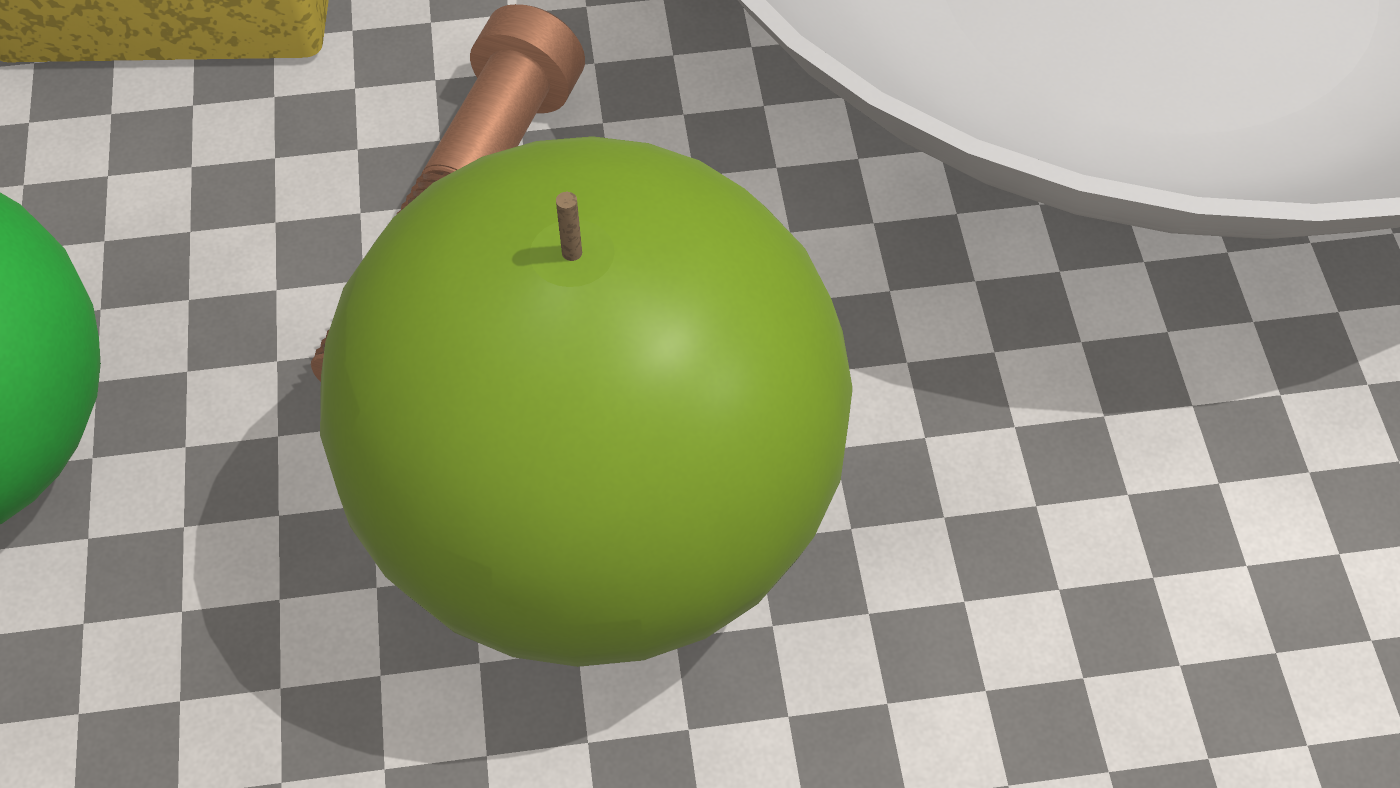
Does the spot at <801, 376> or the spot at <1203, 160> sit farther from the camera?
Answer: spot at <1203, 160>
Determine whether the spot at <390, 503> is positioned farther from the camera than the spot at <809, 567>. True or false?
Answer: false
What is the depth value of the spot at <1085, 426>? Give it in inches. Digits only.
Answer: 11.2
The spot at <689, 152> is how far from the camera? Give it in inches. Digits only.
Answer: 12.5
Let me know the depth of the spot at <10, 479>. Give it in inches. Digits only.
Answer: 9.9
